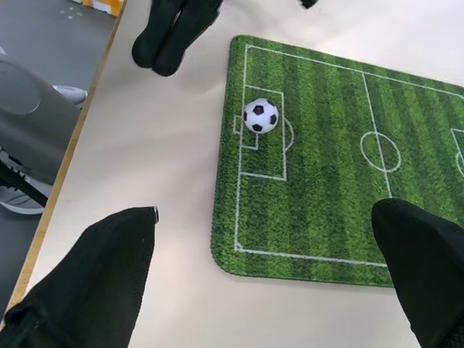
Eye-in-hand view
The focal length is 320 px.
The soccer ball near 260,113 width? Just about 22 millimeters.
What's the depth of the soccer ball near 260,113 in this frame? Around 194 millimeters.
